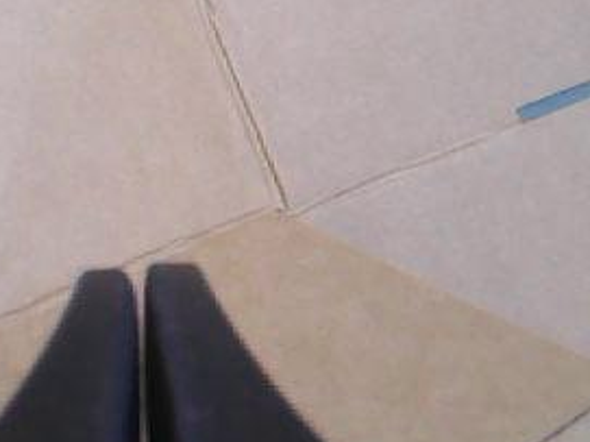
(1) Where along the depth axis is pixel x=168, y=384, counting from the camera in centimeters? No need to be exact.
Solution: Approximately 9 centimetres
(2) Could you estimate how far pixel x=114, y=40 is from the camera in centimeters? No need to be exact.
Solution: Approximately 24 centimetres
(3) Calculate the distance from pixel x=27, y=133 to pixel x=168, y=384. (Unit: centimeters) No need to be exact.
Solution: Approximately 15 centimetres
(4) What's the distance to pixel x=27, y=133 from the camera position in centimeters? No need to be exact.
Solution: Approximately 23 centimetres
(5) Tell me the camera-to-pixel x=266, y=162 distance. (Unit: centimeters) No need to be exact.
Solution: Approximately 25 centimetres
